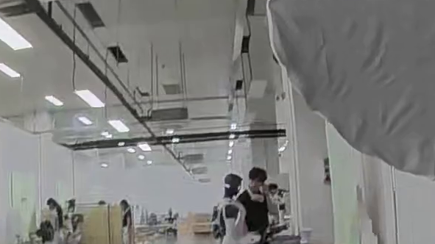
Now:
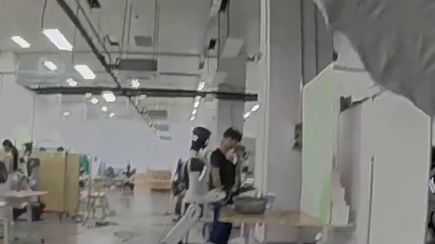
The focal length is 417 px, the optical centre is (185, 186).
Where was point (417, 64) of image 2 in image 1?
[381, 130]
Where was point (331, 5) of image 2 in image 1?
[306, 91]
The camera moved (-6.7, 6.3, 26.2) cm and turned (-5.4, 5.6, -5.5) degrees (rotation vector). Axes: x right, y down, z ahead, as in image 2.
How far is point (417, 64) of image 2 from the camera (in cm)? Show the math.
Same point in image 1: (381, 130)
Lens distortion: too large to triangulate
Estimated depth ≈ 79.5 cm
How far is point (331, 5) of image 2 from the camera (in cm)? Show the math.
Same point in image 1: (306, 91)
Lens distortion: too large to triangulate
Estimated depth ≈ 83.1 cm
